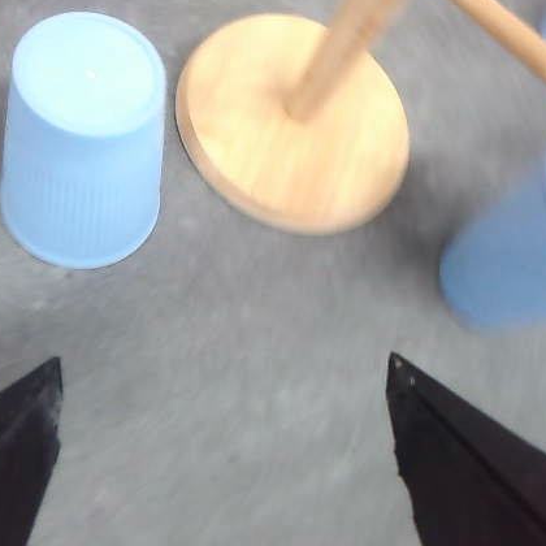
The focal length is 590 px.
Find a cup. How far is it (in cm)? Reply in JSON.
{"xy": [83, 133], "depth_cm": 22.6}
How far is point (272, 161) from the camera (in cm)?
34.8
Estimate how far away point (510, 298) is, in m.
0.30
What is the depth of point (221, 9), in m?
0.40
